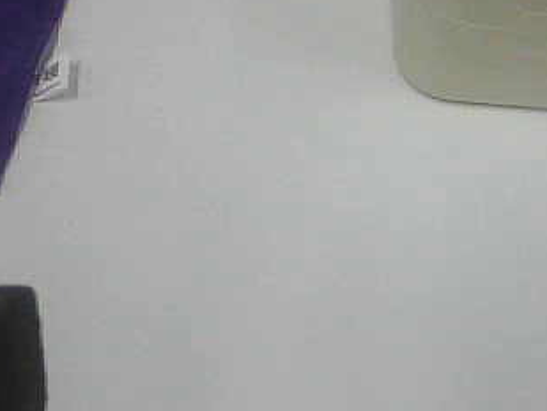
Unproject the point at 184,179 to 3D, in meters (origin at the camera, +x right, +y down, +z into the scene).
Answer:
(-0.042, -0.013, 0.430)

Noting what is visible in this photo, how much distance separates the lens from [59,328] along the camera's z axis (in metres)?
0.388

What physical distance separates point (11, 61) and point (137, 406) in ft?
0.639

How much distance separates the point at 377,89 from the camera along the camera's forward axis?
464mm

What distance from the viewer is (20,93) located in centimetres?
45.2

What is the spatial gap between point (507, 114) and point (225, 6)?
16.7cm

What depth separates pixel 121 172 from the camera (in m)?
0.431

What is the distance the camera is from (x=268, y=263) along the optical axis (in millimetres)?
407

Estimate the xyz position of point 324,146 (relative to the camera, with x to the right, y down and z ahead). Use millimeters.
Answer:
(26, -30, 443)

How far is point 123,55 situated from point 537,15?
0.215 m

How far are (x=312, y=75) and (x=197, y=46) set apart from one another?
0.064 meters

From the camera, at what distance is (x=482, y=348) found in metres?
0.387

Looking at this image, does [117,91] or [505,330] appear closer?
[505,330]

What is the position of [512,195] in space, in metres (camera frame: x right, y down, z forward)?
(0.118, -0.004, 0.430)

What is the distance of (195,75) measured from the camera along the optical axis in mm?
465

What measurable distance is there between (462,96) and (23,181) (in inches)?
8.65

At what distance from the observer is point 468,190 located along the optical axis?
43.2 centimetres

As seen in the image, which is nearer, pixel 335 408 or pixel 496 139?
pixel 335 408

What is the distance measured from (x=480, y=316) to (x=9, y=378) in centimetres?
30.8

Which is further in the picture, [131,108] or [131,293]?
[131,108]

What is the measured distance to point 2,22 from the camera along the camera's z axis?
0.477 meters
